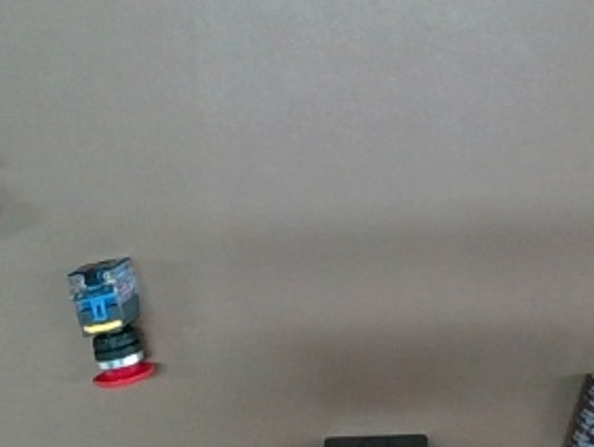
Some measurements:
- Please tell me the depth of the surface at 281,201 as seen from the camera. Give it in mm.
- 538 mm
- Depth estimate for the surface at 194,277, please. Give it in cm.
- 55 cm
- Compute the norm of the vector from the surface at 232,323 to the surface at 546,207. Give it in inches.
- 9 in
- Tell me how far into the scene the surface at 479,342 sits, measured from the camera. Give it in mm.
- 537 mm
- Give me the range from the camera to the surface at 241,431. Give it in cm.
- 57 cm
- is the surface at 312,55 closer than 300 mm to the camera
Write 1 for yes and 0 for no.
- 0
